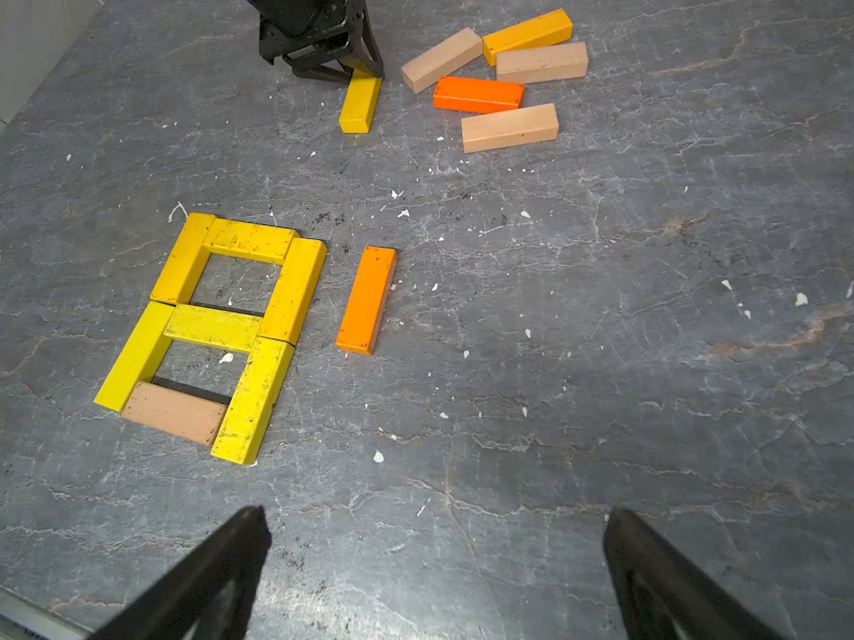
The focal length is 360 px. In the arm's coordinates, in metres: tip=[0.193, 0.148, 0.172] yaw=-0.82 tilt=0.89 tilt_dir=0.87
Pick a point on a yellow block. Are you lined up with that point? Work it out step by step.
Yellow block: pixel (141, 356)
Going straight down, the gripper lands at: (476, 504)
Gap right in the image ≈ -0.280 m
Gap up in the image ≈ 0.104 m
Image right, in the arm's axes = (cos(yaw), sin(yaw)) = (cos(-0.82), sin(-0.82)) = (0.682, -0.731)
Image up, in the arm's axes = (-sin(yaw), cos(yaw)) = (0.731, 0.682)
Move = gap right * image right + gap up * image up = -0.280 * (0.682, -0.731) + 0.104 * (0.731, 0.682) = (-0.115, 0.276) m
Goal = tip + move = (0.193, 0.148) + (-0.115, 0.276) = (0.078, 0.424) m
Length of the move = sqrt((-0.115)^2 + 0.276^2) = 0.299 m
Lined up (within 0.02 m)? 0.299 >= 0.02, so no
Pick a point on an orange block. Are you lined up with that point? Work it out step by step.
Orange block: pixel (365, 310)
Going straight down, the gripper lands at: (476, 504)
Gap right in the image ≈ -0.085 m
Gap up in the image ≈ 0.133 m
Image right, in the arm's axes = (cos(yaw), sin(yaw)) = (cos(-0.82), sin(-0.82)) = (0.682, -0.731)
Image up, in the arm's axes = (-sin(yaw), cos(yaw)) = (0.731, 0.682)
Move = gap right * image right + gap up * image up = -0.085 * (0.682, -0.731) + 0.133 * (0.731, 0.682) = (0.039, 0.153) m
Goal = tip + move = (0.193, 0.148) + (0.039, 0.153) = (0.232, 0.301) m
Length of the move = sqrt(0.039^2 + 0.153^2) = 0.158 m
Lined up (within 0.02 m)? 0.158 >= 0.02, so no
